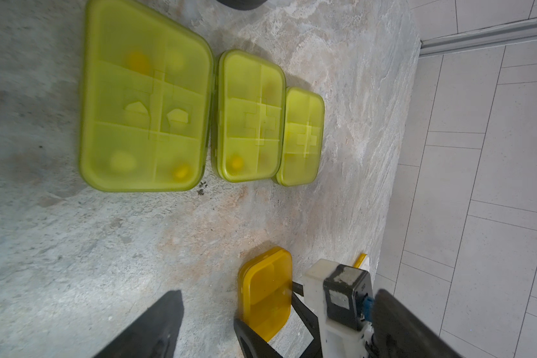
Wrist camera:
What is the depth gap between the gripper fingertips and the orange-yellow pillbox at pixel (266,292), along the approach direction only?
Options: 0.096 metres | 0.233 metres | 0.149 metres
0.096 metres
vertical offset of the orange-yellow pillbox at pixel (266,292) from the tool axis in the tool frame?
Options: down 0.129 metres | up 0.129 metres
down 0.129 metres
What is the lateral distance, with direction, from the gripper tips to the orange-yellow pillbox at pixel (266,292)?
Left 0.011 metres
